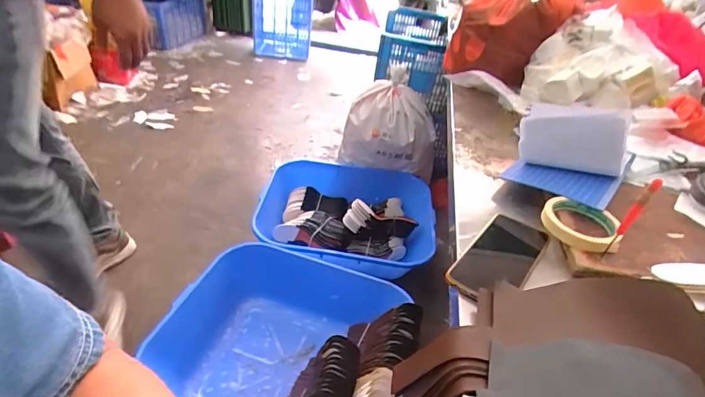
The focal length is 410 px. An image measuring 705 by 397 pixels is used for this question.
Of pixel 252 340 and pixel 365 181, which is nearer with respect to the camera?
pixel 252 340

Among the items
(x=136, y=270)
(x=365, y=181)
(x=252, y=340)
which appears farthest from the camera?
(x=365, y=181)

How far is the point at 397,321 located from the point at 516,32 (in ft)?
2.325

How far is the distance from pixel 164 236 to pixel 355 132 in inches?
32.88

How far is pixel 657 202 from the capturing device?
0.599 metres

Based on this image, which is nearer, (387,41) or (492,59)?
(492,59)

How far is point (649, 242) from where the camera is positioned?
52.3 centimetres

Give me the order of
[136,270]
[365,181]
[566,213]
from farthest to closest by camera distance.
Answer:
[365,181] > [136,270] > [566,213]

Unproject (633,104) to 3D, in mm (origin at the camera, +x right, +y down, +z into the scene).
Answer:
(540, -180, 785)

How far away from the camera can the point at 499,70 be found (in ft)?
2.997

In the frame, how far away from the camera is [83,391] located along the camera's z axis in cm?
23.0

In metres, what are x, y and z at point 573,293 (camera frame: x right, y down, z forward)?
(0.231, 0.099, 0.428)

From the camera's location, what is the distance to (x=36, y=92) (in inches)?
29.16

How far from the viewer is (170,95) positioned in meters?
2.379

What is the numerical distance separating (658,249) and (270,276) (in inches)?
38.90

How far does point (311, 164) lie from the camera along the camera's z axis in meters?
1.707

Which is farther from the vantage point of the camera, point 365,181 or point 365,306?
point 365,181

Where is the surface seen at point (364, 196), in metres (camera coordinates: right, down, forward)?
(0.048, -0.007, 1.697)

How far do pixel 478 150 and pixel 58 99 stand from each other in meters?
2.144

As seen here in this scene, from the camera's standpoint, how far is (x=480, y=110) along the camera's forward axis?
891mm

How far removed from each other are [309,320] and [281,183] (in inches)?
24.71

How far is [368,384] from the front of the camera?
2.859ft

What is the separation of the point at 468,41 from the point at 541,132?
45.9 cm
